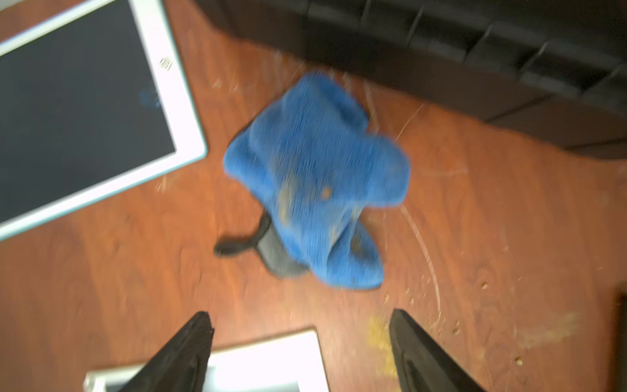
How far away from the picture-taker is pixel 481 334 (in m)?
0.224

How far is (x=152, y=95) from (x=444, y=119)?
0.291 metres

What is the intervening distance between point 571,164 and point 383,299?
0.205 m

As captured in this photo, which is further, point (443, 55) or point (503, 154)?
point (503, 154)

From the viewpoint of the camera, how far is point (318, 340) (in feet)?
0.749

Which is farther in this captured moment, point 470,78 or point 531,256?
point 531,256

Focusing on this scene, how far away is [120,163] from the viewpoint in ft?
0.768

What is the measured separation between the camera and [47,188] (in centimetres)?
23.8

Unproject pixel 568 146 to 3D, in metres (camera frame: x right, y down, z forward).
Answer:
(0.219, -0.039, 0.205)

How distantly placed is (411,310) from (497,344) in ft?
0.274

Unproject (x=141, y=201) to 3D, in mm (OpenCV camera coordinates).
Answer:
(-182, 6, 236)

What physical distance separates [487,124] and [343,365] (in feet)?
0.838

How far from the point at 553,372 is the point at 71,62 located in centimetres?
56.0

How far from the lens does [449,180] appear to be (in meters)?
0.222

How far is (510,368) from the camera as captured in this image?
8.78 inches

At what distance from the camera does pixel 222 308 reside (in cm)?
23.3

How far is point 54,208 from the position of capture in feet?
0.782

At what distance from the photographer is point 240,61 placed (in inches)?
8.99

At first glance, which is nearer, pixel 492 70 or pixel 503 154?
pixel 492 70

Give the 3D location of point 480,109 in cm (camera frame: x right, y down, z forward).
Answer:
(13.6, -6.6, 19.3)

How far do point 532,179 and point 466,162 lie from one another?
60 millimetres
